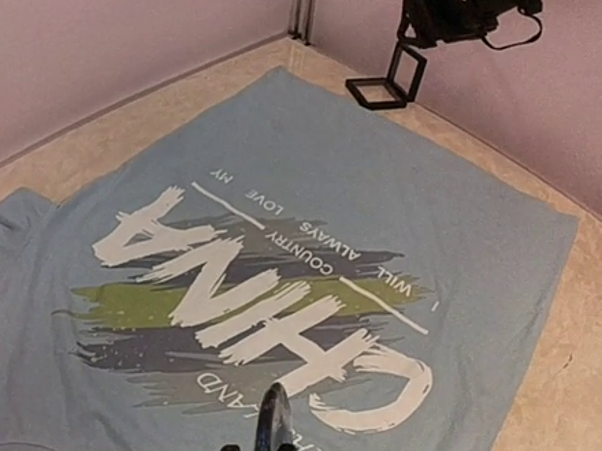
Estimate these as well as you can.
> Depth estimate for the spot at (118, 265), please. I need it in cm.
42.6 cm.
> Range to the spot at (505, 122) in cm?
68.5 cm.
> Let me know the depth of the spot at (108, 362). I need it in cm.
36.1 cm.
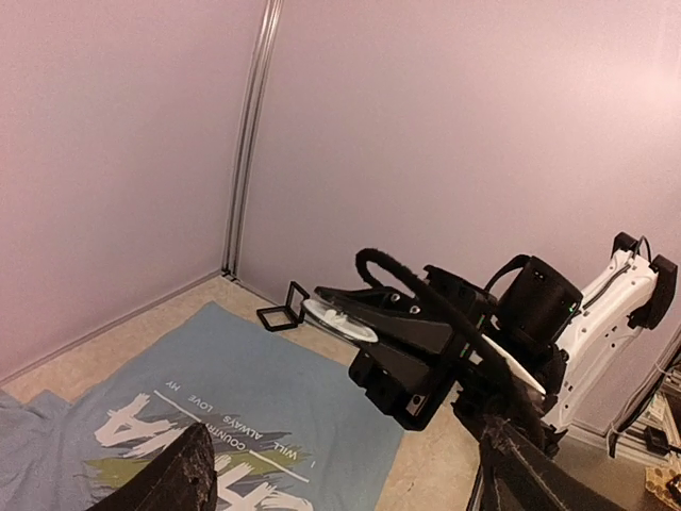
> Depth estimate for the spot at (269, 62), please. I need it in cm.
75.7 cm.
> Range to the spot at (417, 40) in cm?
60.9 cm.
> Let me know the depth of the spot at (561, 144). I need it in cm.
55.3 cm.
